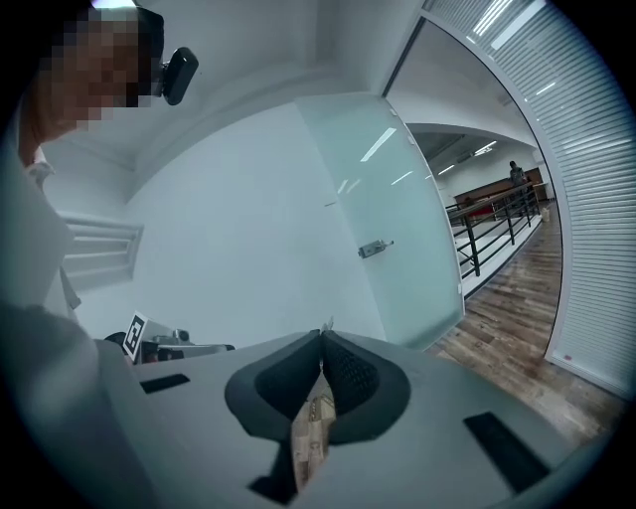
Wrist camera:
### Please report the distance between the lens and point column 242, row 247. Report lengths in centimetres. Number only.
95.8

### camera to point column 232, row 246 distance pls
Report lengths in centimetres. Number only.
95.6

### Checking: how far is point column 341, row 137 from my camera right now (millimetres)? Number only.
956

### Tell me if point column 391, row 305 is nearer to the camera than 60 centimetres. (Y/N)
N

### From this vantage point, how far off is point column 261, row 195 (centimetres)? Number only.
97.3

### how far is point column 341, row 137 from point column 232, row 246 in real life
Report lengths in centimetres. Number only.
112.9

